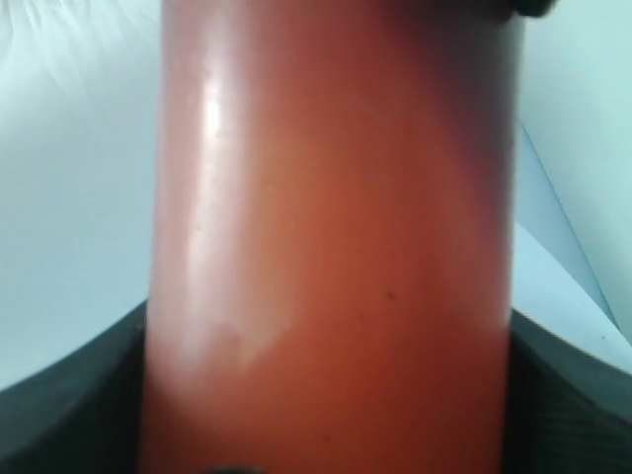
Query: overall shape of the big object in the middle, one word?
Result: Cylindrical
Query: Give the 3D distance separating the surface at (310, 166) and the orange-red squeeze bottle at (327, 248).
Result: 1.2 cm
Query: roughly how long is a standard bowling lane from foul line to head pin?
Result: About 18 metres (60 feet)
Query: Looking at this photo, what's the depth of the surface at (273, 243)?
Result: 7.2 cm
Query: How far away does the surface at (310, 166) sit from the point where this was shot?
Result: 7.1 cm
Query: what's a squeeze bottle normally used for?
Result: Dispensing sauces or other liquids
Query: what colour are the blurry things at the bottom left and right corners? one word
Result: Black
